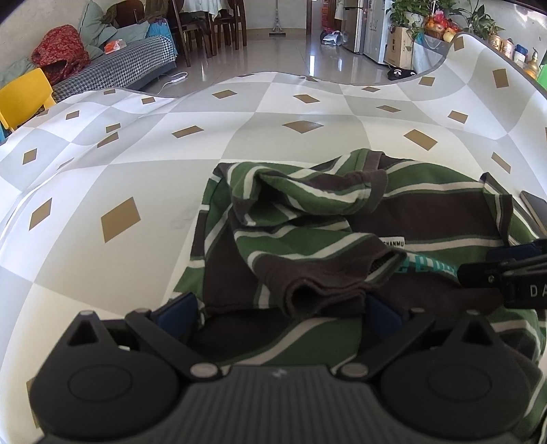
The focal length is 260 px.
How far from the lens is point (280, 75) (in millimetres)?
579

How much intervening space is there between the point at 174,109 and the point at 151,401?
20.16 inches

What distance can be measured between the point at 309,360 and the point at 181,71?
224.6 cm

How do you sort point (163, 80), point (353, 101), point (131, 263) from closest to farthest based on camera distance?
1. point (131, 263)
2. point (353, 101)
3. point (163, 80)

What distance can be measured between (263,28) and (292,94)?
4409mm

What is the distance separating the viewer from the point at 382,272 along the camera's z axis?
148mm

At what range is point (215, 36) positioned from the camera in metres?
2.065

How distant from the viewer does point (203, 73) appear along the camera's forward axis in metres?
1.596

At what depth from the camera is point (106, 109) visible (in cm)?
56.6

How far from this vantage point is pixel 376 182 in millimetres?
166

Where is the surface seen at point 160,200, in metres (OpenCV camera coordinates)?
(-0.119, -0.035, 0.236)

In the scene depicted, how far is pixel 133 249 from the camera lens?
19.8cm

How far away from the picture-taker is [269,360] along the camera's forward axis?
12.5cm

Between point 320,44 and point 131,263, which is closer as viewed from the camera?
point 131,263

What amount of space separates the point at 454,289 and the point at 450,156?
0.224 metres

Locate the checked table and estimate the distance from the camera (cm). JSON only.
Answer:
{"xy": [137, 171], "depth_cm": 27.2}

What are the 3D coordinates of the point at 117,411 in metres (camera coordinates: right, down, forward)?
(-0.037, 0.040, 0.039)

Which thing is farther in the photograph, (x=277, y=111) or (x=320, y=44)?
(x=320, y=44)
